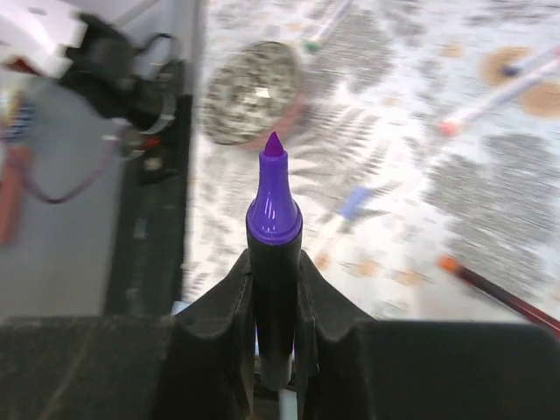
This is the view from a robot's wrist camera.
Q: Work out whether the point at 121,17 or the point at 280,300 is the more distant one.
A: point at 121,17
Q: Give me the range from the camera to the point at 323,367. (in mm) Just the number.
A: 52
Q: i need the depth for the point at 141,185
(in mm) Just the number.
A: 465
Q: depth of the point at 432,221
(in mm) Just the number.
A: 265
